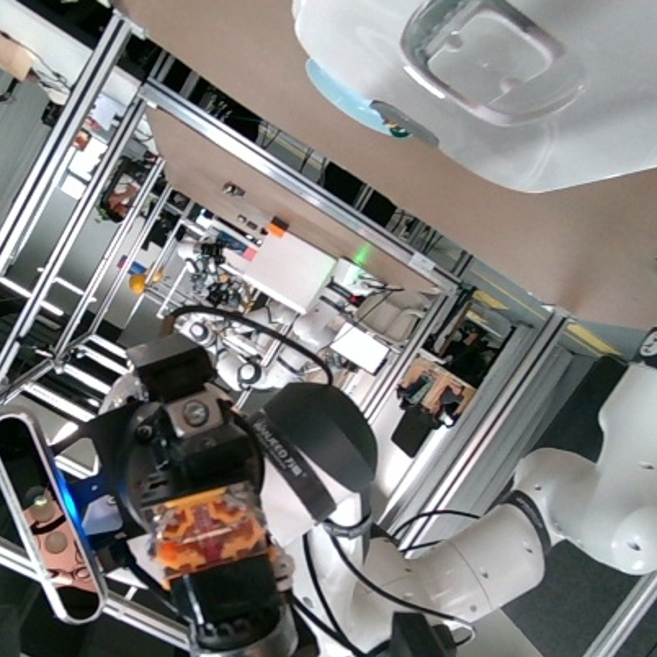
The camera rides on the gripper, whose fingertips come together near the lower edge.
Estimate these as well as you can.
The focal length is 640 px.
[request] Please check if the fingers are aligned to the switch at x=206, y=540 within 3 cm. Answer yes or no.
[reply] Yes
[request] Given the gripper's current pointing direction, how far ahead of the fingertips is the switch at x=206, y=540? Round it.
[reply] 3 cm
